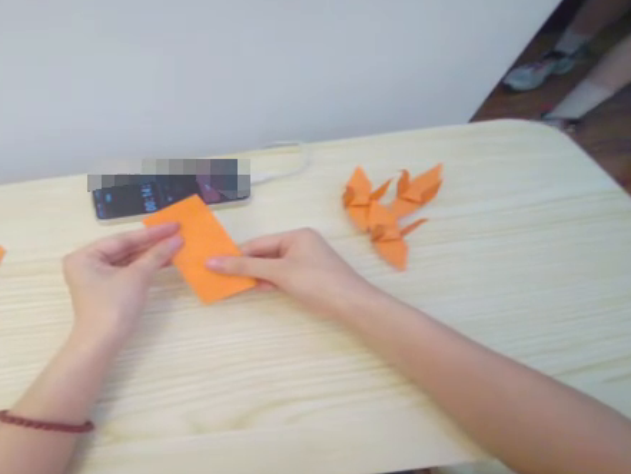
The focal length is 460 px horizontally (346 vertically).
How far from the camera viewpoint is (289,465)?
11.06 inches

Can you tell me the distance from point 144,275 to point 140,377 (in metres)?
0.102

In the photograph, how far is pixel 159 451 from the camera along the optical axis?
0.266m

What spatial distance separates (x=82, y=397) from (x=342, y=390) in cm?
17.8

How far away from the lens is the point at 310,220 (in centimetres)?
44.9

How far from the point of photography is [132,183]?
1.388 feet

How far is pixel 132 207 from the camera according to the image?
1.361 feet

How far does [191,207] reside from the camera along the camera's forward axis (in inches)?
13.27

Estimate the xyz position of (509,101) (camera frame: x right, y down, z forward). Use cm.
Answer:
(59.2, -56.6, 190.2)

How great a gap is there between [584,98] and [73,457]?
1.704 m

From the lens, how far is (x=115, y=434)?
0.267 metres

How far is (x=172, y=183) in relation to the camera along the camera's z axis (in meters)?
0.437

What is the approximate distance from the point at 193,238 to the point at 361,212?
166 millimetres

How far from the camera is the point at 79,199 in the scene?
0.412m

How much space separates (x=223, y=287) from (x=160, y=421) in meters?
0.138

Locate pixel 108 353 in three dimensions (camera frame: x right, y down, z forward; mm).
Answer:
(-130, 98, 265)

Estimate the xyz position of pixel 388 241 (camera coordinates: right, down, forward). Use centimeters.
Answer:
(5.8, 0.7, 42.6)

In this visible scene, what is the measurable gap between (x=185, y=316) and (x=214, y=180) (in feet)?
0.578
